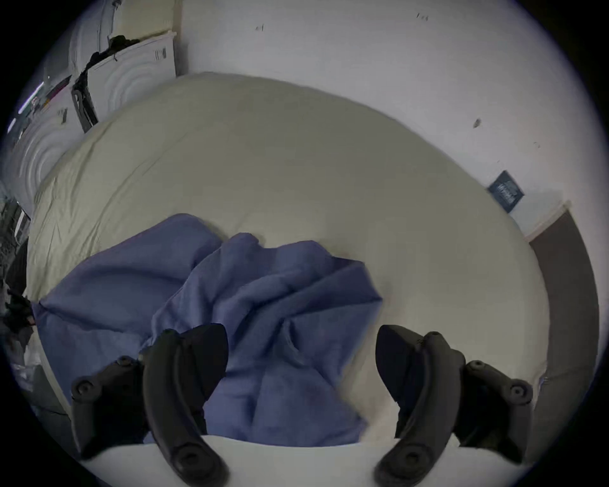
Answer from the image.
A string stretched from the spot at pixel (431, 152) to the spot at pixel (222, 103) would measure 60.6 centimeters.
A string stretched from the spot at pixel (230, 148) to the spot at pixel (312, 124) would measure 18.0 centimeters.
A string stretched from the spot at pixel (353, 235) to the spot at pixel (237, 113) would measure 34.0 centimeters.
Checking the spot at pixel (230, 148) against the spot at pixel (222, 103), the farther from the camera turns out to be the spot at pixel (222, 103).
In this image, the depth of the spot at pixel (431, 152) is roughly 42.0 centimeters.
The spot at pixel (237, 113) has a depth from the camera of 29.4 centimeters.
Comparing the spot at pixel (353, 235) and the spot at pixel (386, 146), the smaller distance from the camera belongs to the spot at pixel (353, 235).
